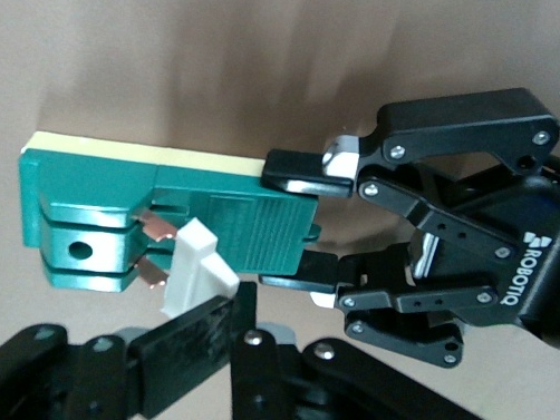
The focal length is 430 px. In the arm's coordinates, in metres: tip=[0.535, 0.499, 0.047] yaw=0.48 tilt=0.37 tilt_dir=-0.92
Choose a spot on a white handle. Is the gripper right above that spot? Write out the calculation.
White handle: at (195, 266)
Where the gripper would land: (230, 263)
Gap right in the image ≈ -0.012 m
Gap up in the image ≈ 0.024 m
Image right, in the arm's axes = (cos(yaw), sin(yaw)) = (cos(0.48), sin(0.48)) = (0.887, 0.462)
Image up, in the arm's axes = (-sin(yaw), cos(yaw)) = (-0.462, 0.887)
Move = gap right × image right + gap up × image up = -0.012 × (0.887, 0.462) + 0.024 × (-0.462, 0.887) = (-0.022, 0.016) m
Goal = tip + move = (0.535, 0.499) + (-0.022, 0.016) = (0.513, 0.515) m
Length of the move = √((-0.022)² + 0.016²) = 0.027 m
Lined up (within 0.02 m)? 0.027 ≥ 0.02, so no
